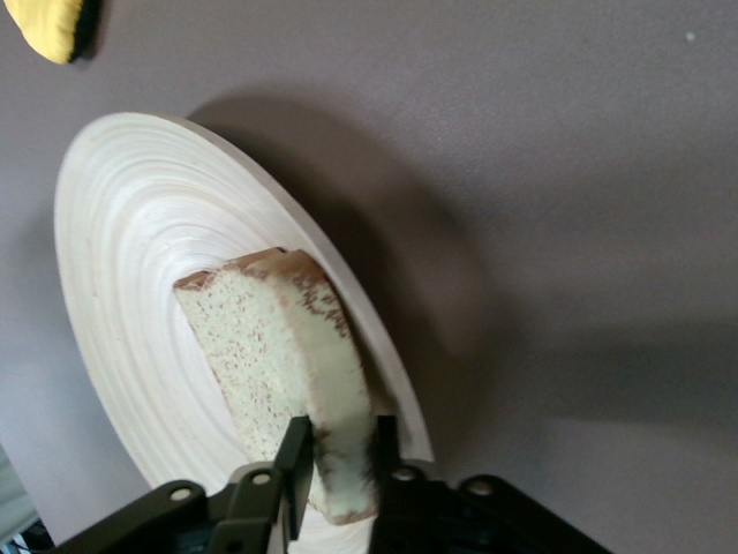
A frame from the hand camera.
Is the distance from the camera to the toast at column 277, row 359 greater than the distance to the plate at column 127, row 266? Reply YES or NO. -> NO
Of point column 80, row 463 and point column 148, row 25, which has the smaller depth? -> point column 148, row 25
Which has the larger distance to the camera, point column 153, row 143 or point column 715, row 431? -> point column 153, row 143
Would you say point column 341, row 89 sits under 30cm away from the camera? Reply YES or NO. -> YES
